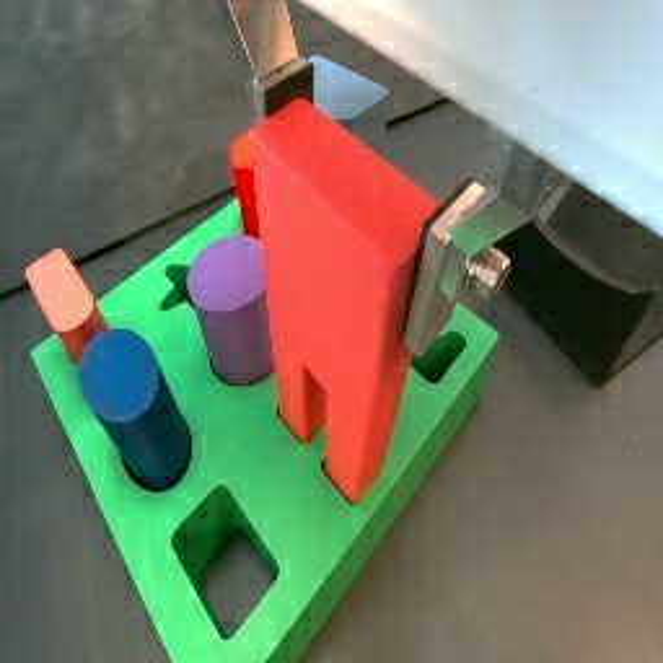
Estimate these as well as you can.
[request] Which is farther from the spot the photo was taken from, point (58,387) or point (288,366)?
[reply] point (58,387)
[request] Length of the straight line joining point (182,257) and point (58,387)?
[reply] 11.3 cm
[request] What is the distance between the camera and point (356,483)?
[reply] 20.0 cm
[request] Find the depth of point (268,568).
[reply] 24.8 cm
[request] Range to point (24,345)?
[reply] 35.4 cm
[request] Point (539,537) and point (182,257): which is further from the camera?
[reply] point (182,257)
